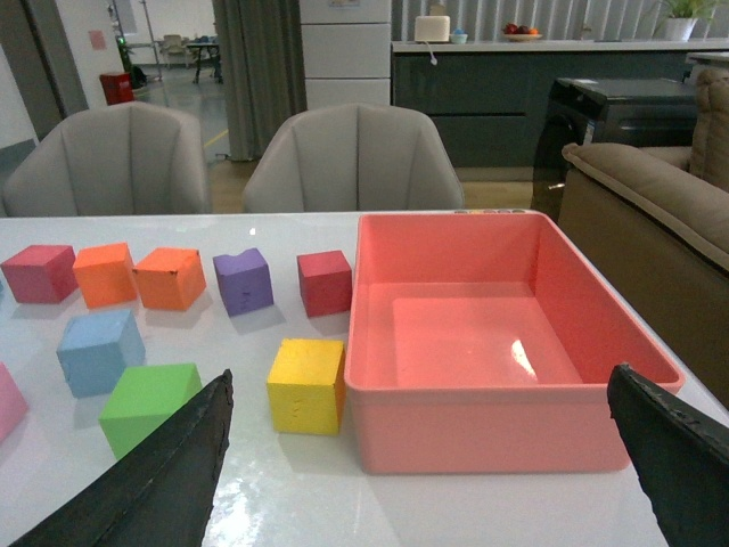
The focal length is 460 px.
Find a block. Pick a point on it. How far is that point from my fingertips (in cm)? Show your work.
Where the fingertips would meet: at (400, 381), depth ~ 10.0 cm
Block: at (304, 384), depth ~ 38.1 cm
Ahead = object depth - fingertip depth = 38.1 - 10.0 = 28.1 cm
Right of the fingertips ~ -5.8 cm
Down from the fingertips ~ 6.6 cm
Distance = sqrt(ahead**2 + right**2 + down**2) = sqrt(28.1**2 + (-5.8)**2 + 6.6**2) = 29.4 cm
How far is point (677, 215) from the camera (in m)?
1.09
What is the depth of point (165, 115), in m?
1.04
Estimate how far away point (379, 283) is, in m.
0.64
